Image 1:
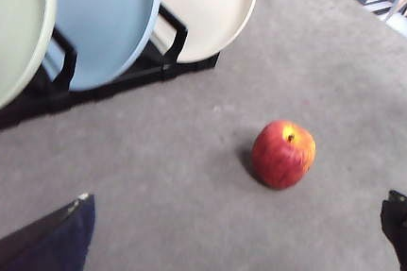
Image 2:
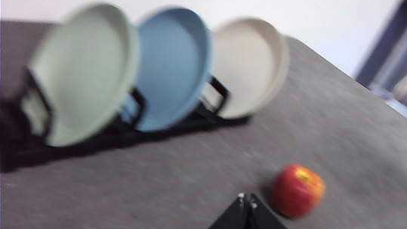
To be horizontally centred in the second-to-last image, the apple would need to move left.
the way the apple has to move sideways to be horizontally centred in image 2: left.
